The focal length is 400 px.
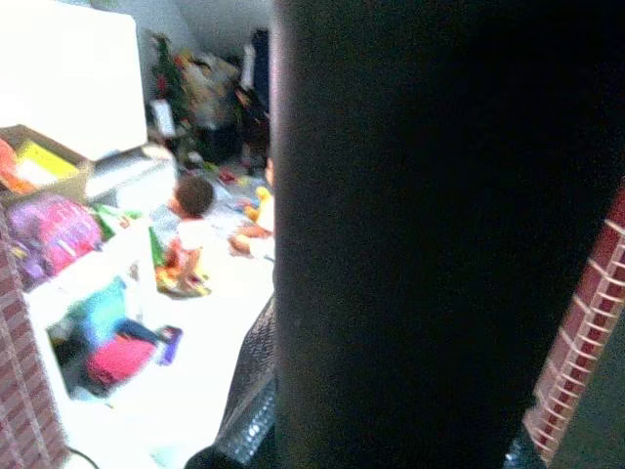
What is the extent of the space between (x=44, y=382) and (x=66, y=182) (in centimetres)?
52.2

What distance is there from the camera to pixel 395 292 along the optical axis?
62mm

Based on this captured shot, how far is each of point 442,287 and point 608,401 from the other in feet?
1.833

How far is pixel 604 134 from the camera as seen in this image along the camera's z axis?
2.12 inches

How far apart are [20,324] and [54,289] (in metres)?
0.142

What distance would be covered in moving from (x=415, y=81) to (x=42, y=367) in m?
1.012

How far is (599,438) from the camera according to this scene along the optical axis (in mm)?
496

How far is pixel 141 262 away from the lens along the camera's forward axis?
48.25 inches

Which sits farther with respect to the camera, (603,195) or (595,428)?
(595,428)

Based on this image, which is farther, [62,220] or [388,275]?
[62,220]

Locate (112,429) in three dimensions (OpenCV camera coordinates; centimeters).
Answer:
(-50.3, 51.0, 101.0)

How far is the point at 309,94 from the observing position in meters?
0.058

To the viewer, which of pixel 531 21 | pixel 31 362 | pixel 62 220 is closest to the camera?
pixel 531 21

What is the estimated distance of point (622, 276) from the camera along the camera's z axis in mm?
398

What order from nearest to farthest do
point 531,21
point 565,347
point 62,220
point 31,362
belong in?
point 531,21 → point 565,347 → point 31,362 → point 62,220

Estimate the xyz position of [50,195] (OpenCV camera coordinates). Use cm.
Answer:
(-63.9, -8.1, 97.7)

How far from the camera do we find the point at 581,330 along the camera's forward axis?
44.6cm

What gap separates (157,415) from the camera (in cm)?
105.5

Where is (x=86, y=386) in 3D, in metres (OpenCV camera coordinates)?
(-0.635, 0.446, 1.125)

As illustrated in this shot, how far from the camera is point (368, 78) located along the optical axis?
0.055m

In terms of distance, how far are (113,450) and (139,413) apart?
0.109 meters

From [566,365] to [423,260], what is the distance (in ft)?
1.710
